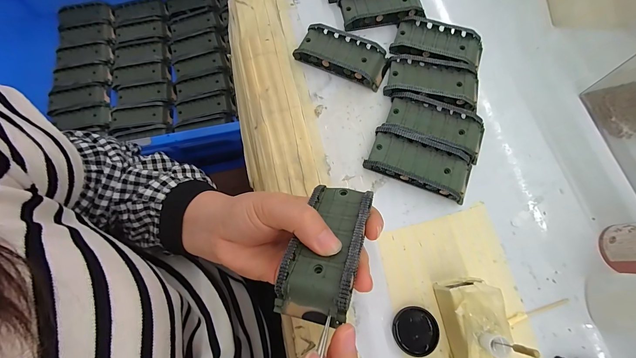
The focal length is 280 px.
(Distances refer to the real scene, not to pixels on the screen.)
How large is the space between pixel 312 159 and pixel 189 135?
8.94 inches

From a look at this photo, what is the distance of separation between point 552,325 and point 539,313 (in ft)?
0.04

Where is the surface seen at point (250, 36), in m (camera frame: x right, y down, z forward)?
(-0.077, -0.162, 0.322)

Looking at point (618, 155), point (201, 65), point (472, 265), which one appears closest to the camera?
point (472, 265)

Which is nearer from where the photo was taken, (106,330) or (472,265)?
(106,330)

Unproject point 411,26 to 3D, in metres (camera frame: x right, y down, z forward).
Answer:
(0.105, -0.171, 0.316)

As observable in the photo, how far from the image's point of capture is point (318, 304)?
15.8 cm

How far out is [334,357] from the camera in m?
0.14

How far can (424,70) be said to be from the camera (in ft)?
0.98

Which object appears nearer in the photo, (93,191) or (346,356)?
(346,356)

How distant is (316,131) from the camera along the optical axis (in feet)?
0.94

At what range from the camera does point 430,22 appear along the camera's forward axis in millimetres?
313

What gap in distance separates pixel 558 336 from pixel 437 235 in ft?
0.40

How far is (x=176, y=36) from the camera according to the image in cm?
52.6

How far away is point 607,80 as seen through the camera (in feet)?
0.98

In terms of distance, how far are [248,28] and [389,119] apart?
0.20 meters

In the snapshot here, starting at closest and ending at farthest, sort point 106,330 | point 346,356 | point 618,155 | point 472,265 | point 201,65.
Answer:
point 346,356, point 106,330, point 472,265, point 618,155, point 201,65

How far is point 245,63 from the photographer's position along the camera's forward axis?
1.015ft

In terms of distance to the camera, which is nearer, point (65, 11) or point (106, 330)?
point (106, 330)

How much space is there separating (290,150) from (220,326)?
19.5 cm

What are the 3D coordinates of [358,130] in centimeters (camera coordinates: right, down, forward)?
(4.2, -5.0, 29.1)

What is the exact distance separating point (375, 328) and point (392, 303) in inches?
0.96

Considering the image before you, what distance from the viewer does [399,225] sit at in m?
0.26
